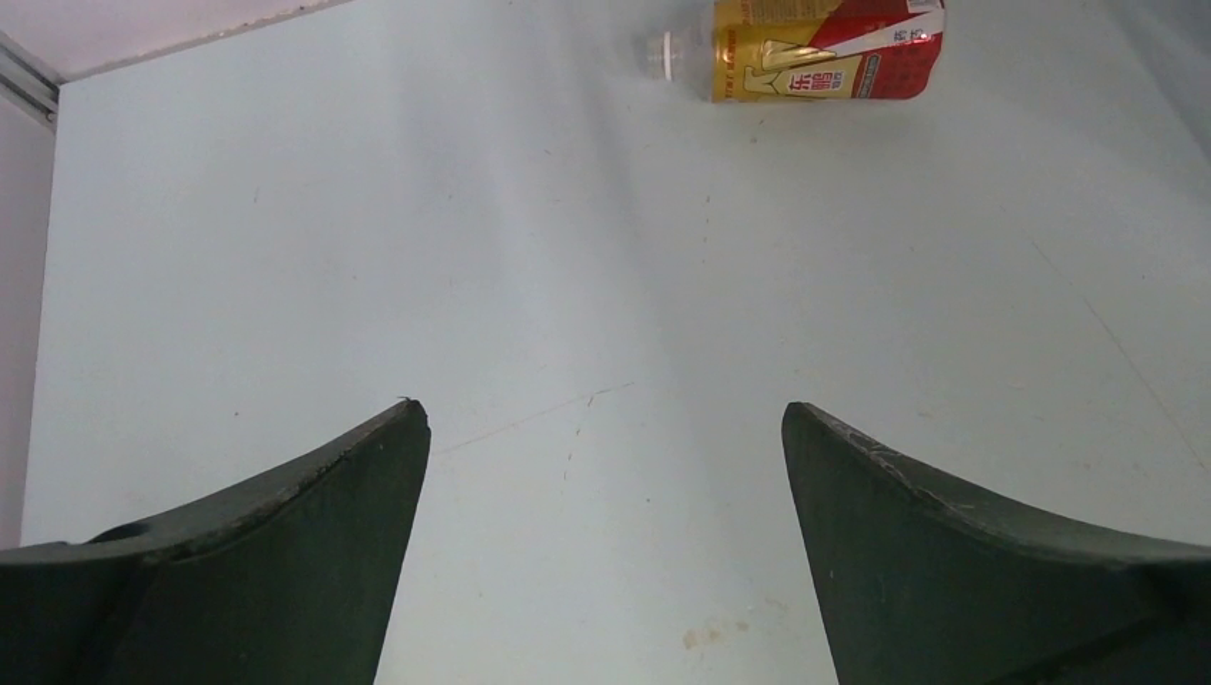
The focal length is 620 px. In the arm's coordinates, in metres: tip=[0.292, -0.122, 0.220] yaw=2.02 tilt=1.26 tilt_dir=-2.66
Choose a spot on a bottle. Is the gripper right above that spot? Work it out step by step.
Bottle: at (759, 50)
Where the gripper would land: (645, 513)
Gap right in the picture ~ 0.081 m
Gap up in the picture ~ 0.273 m
Picture right, in the arm's axes = (cos(yaw), sin(yaw)) = (cos(2.02), sin(2.02)) = (-0.434, 0.901)
Picture up, in the arm's axes = (-sin(yaw), cos(yaw)) = (-0.901, -0.434)
Move = gap right * picture right + gap up * picture up = 0.081 * (-0.434, 0.901) + 0.273 * (-0.901, -0.434) = (-0.281, -0.046) m
Target = tip + move = (0.292, -0.122) + (-0.281, -0.046) = (0.011, -0.168) m
Length of the move = sqrt((-0.281)**2 + (-0.046)**2) = 0.285 m
Lined up (within 0.02 m)? 0.285 >= 0.02, so no
